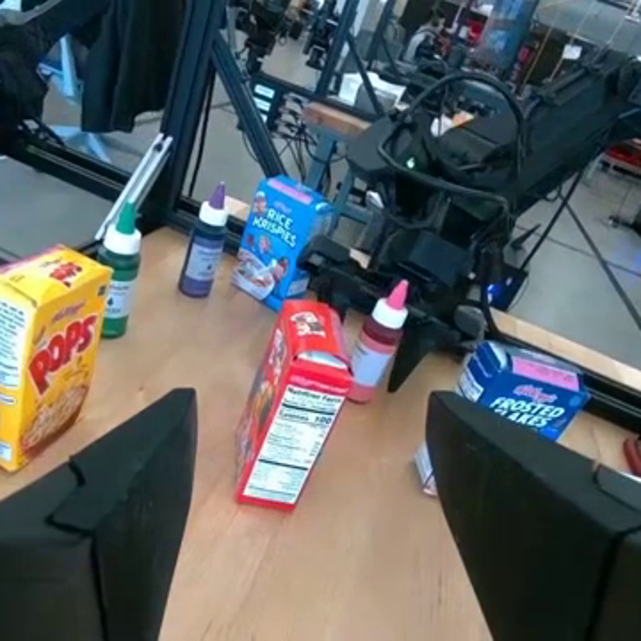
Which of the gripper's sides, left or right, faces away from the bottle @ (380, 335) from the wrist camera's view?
Left

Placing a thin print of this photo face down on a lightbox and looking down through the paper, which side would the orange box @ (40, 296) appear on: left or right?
Right

